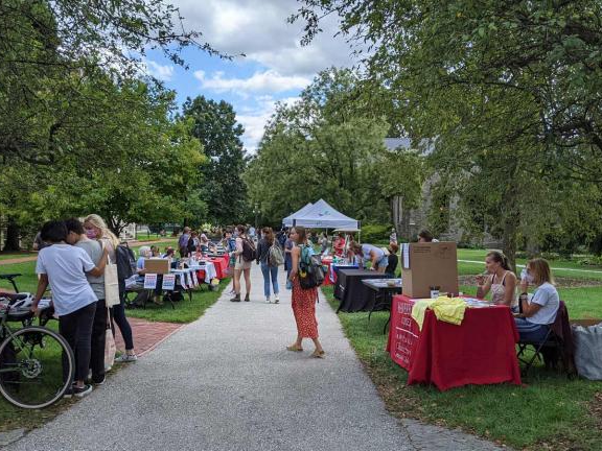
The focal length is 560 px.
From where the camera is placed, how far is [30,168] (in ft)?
24.9

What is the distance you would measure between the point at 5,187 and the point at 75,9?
383 centimetres

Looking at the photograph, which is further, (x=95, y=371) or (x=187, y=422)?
(x=95, y=371)

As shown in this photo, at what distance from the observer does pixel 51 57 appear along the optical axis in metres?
6.82

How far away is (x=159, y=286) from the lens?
12545 mm

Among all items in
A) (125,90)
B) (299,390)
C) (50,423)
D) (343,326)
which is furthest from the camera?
(343,326)

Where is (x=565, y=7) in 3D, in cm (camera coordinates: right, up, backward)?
(245, 202, -535)

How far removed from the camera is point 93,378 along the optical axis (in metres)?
6.16

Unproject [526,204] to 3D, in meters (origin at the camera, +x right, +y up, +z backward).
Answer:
(5.92, 0.56, -15.17)

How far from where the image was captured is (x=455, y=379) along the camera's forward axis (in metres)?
6.08

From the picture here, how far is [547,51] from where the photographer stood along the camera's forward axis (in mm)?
5630

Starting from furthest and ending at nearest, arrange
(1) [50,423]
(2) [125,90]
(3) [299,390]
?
(2) [125,90] → (3) [299,390] → (1) [50,423]

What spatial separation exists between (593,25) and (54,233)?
223 inches

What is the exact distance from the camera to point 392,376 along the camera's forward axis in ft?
22.1

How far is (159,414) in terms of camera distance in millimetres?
5164

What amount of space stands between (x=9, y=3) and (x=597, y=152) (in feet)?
23.5

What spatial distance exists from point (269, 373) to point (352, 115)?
4376 millimetres

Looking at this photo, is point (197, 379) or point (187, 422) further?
point (197, 379)

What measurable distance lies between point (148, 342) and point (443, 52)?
6088 mm

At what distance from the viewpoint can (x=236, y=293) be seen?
560 inches

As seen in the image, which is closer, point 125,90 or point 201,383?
point 201,383

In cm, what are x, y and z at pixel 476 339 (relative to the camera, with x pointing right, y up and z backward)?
(187, -123, -615)

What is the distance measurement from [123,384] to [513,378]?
14.0ft
